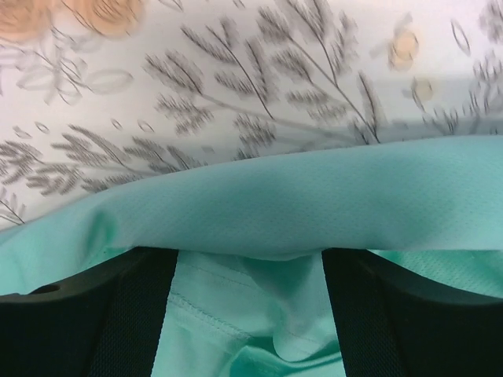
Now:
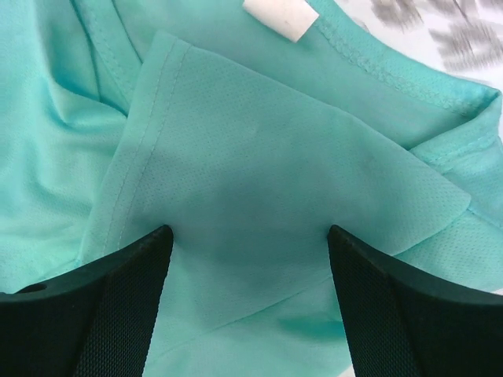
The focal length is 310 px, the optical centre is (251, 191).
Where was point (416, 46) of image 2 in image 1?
out of view
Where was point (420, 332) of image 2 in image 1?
on the gripper
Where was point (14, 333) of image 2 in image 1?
on the gripper
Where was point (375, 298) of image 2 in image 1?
on the gripper
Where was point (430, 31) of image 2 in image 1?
out of view
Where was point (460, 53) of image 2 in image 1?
out of view
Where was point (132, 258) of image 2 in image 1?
on the gripper
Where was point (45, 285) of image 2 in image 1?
on the gripper
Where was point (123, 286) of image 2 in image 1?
on the gripper
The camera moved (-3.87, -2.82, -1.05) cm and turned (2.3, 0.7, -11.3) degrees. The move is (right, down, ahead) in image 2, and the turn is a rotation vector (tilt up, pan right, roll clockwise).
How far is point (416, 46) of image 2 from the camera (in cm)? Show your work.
Match in image 1: out of view, so can't triangulate
Estimated depth ≈ 12.5 cm
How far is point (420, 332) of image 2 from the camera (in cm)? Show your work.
Match in image 1: it moves with the camera, so can't triangulate
Estimated depth ≈ 6.7 cm
